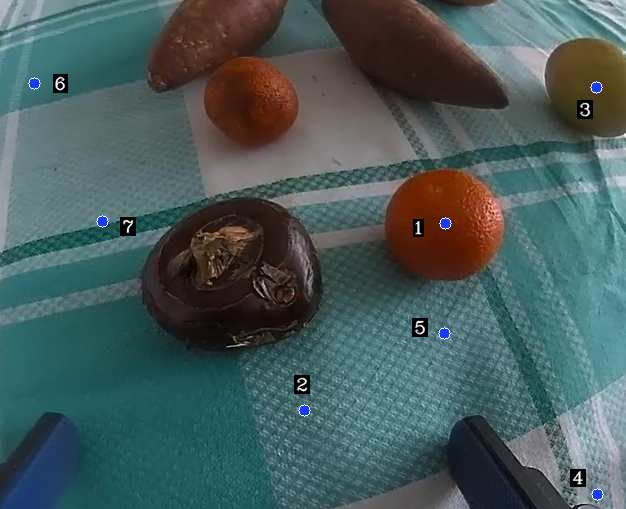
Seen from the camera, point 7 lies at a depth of 13.4 cm.
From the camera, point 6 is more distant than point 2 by 6.2 cm.
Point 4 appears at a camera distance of 10.1 cm.
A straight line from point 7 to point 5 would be 11.2 cm long.
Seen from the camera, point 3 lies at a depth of 16.3 cm.
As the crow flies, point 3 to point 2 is 18.3 cm.
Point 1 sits 11.7 cm from the camera.
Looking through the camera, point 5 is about 12.4 cm away.
